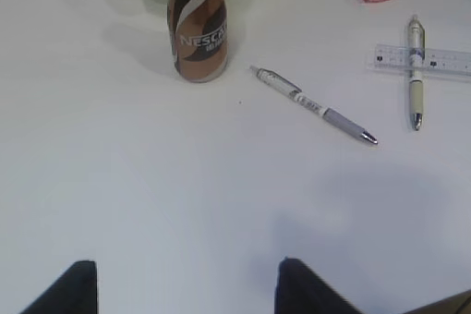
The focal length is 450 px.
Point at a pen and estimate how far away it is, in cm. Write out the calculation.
Pixel: (276, 81)
Edge pixels: (251, 66), (376, 143)
Span in the image = sqrt((376 - 251)^2 + (143 - 66)^2) = 147 px
Real span: about 15.0 cm
Depth = focal length * real span / span in the image = 450 * 15.0 / 147 = 45.9 cm
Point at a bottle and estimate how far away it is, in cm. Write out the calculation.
Pixel: (197, 9)
Edge pixels: (168, 24), (226, 24)
Span in the image = 226 - 168 = 58 px
Real span: about 5.5 cm
Depth = focal length * real span / span in the image = 450 * 5.5 / 58 = 42.7 cm
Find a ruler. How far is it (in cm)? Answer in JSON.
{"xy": [390, 57], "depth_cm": 46.2}
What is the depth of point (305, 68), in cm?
47.7
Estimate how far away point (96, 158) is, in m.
0.451
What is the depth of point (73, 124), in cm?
47.5
